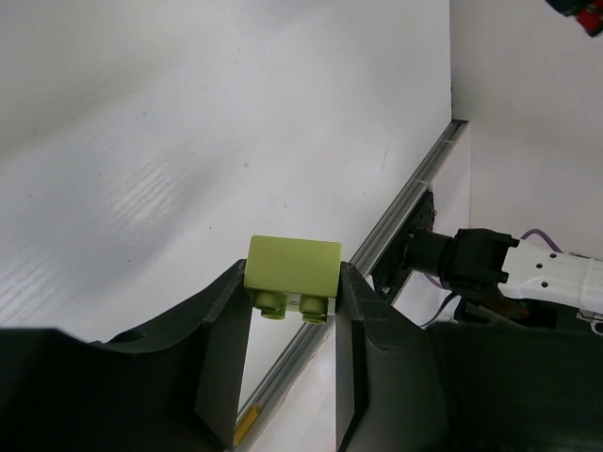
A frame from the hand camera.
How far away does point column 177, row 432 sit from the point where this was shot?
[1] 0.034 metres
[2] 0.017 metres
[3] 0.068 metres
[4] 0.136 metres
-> 3
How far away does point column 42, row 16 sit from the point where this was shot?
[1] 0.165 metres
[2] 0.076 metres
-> 1
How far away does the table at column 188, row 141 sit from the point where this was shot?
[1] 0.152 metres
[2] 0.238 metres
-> 2
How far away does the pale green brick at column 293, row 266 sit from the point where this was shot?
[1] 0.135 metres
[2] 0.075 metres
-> 1
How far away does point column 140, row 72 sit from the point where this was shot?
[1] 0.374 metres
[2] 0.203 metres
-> 2
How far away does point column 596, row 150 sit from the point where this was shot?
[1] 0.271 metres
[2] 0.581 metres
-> 2
